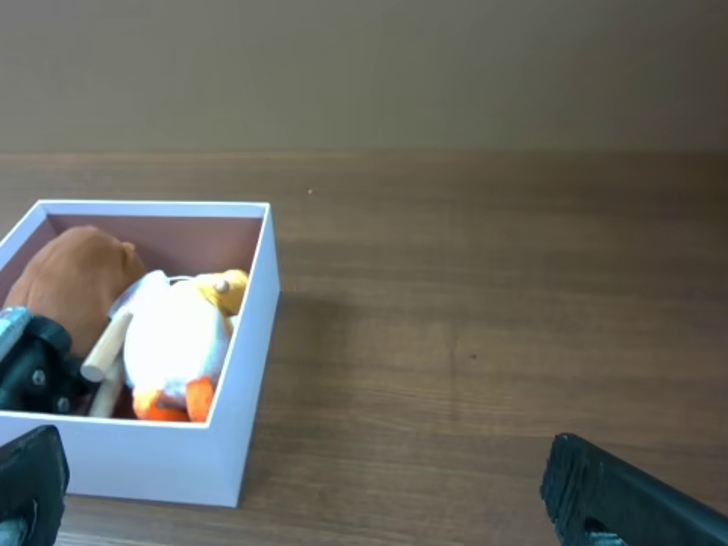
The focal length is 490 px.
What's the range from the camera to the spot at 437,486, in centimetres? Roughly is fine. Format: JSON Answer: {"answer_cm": 31}
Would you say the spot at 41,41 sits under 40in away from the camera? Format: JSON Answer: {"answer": true}
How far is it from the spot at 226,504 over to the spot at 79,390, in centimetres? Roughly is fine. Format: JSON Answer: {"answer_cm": 12}
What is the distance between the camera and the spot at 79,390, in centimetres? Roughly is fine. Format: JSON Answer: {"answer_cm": 29}
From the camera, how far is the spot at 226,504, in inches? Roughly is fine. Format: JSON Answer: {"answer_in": 11}
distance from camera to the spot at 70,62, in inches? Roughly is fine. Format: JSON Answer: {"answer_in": 21}
